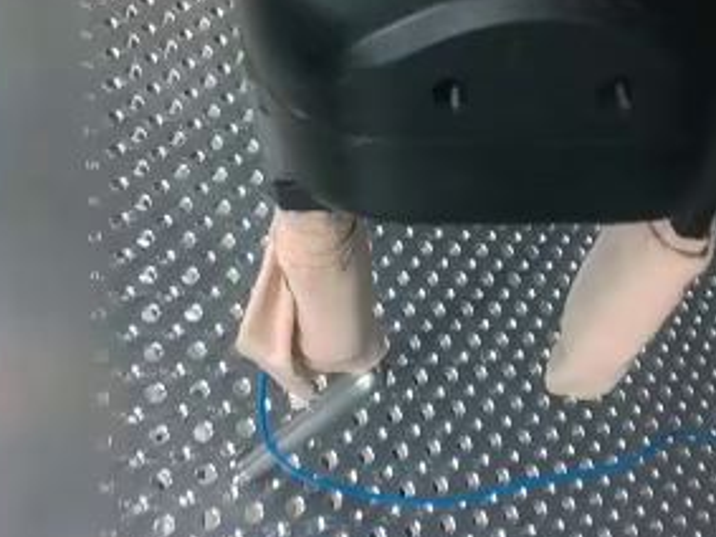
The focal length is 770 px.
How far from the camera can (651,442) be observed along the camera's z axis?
470mm

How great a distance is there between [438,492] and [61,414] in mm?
191

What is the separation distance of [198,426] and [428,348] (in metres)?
0.135

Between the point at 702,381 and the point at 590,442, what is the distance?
114mm

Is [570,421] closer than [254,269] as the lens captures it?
No

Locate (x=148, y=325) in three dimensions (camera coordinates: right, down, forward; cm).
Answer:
(-10.1, 2.8, 38.4)

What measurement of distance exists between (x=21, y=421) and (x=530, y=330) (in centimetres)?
28.0

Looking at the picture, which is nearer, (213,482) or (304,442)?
(304,442)

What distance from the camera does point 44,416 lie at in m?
0.351

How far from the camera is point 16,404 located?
1.146ft

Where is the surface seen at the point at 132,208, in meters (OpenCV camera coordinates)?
(-0.114, -0.030, 0.406)

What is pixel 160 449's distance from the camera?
362 millimetres

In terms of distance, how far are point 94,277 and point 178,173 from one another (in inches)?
2.97

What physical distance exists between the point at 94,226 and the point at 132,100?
8.1cm

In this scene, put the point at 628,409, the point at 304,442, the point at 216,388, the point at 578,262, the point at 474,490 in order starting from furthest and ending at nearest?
1. the point at 578,262
2. the point at 628,409
3. the point at 474,490
4. the point at 216,388
5. the point at 304,442

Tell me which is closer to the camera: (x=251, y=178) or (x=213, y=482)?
(x=213, y=482)

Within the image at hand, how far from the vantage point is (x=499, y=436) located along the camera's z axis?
0.431 m

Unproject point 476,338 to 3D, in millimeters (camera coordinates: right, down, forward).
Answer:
(71, 42, 454)

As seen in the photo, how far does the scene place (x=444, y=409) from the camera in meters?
0.424

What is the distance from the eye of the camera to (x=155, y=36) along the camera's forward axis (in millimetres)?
455

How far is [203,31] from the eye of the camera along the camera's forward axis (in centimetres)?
46.9

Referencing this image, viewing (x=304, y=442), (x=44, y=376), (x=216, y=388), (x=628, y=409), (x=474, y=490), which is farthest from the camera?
(x=628, y=409)

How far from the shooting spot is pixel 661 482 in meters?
0.460
